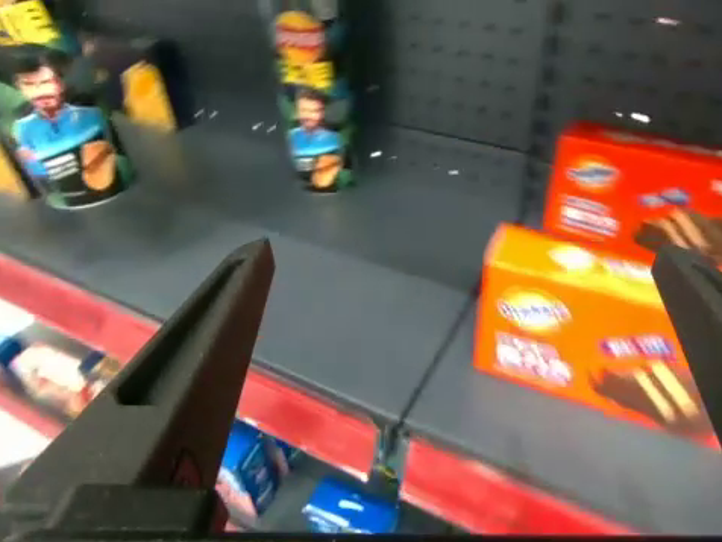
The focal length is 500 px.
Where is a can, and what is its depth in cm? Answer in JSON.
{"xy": [307, 29], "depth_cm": 41.9}
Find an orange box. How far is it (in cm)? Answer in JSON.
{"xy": [577, 334], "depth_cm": 29.7}
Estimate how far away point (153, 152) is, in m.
0.589
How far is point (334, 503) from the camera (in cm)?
55.1
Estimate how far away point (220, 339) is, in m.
0.092
